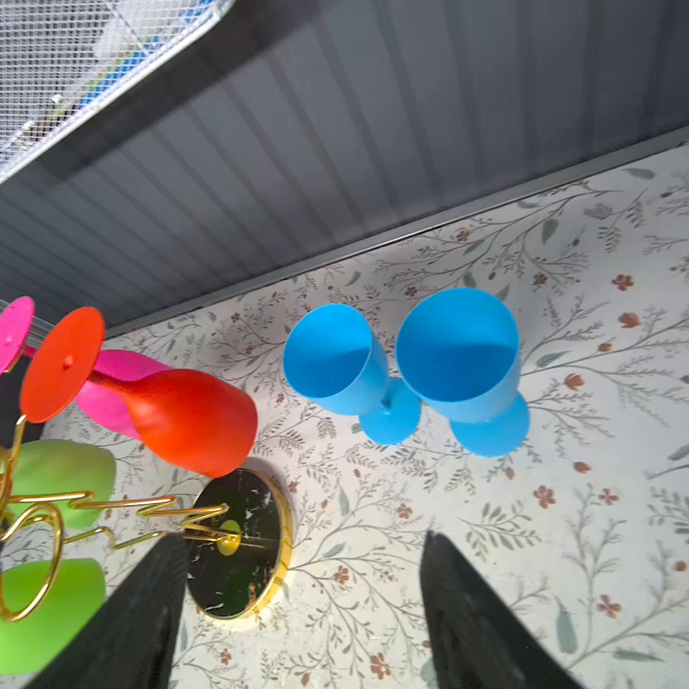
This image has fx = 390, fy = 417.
How much more forward travel do the fingers need to be level with the floral table cover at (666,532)? In cm, please. A rough figure will do. 14
Left/right offset of the floral table cover with respect to the end effector? In cm, please. A rough figure will do. 28 to the right
